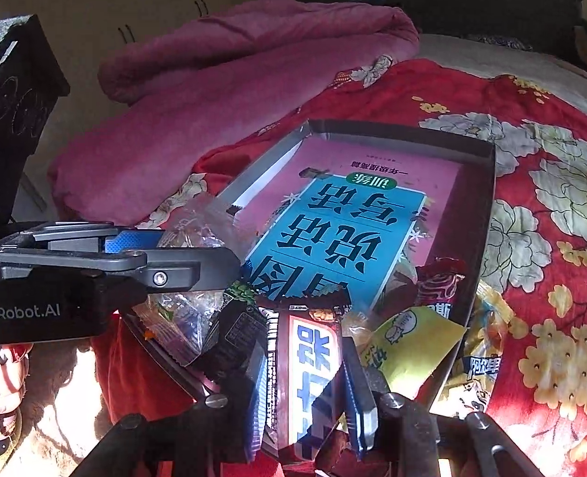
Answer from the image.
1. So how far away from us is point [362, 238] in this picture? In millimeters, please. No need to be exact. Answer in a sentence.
The estimated depth of point [362, 238] from the camera is 216 mm.
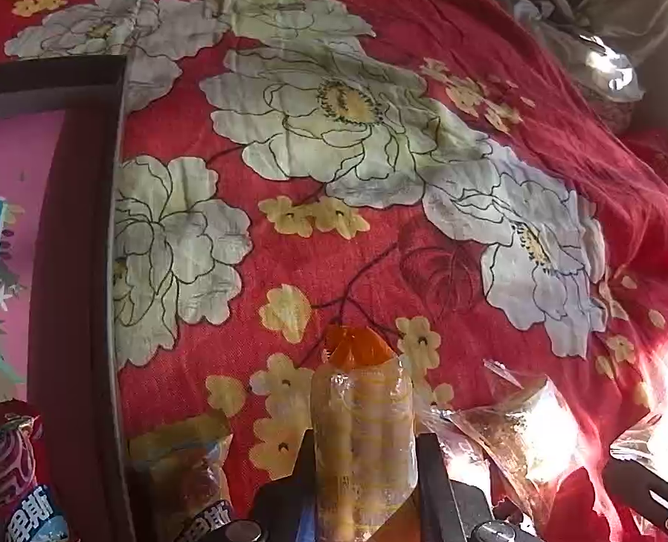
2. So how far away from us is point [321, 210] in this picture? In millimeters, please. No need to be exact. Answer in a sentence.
The estimated depth of point [321, 210] from the camera is 214 mm.
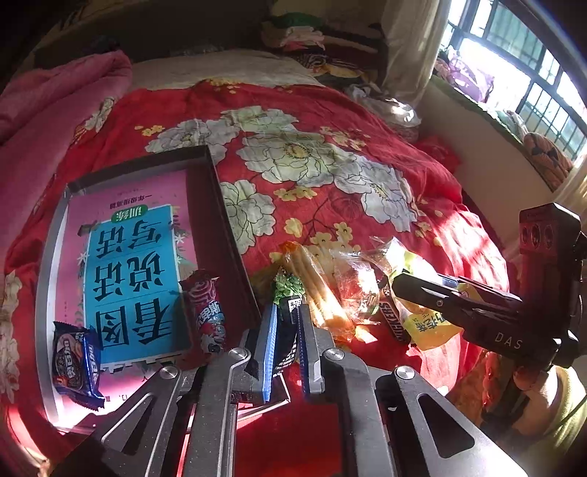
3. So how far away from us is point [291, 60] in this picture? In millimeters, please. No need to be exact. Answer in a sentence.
The estimated depth of point [291, 60] from the camera is 1125 mm.
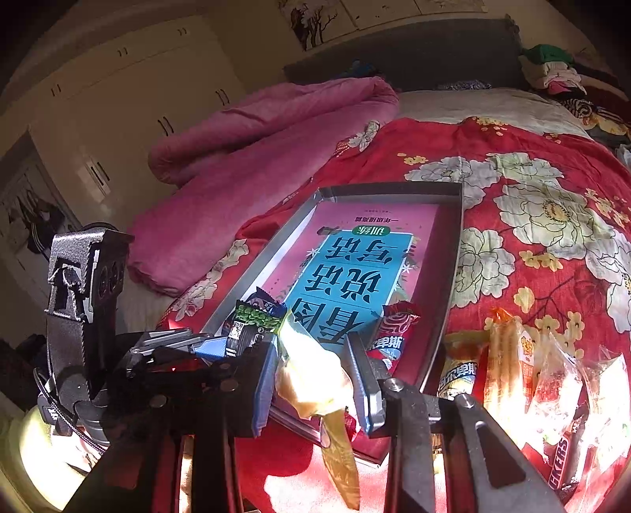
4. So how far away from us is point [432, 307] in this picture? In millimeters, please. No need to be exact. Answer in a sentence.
The estimated depth of point [432, 307] from the camera is 188 mm.
